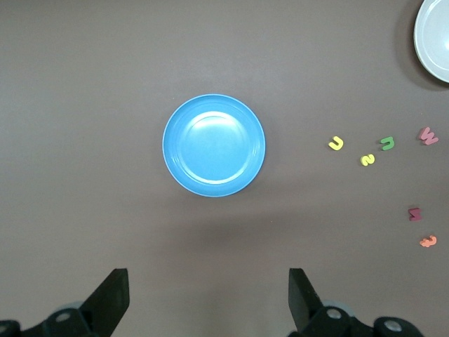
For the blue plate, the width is 0.195 meters.
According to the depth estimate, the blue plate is 0.536 meters from the camera.
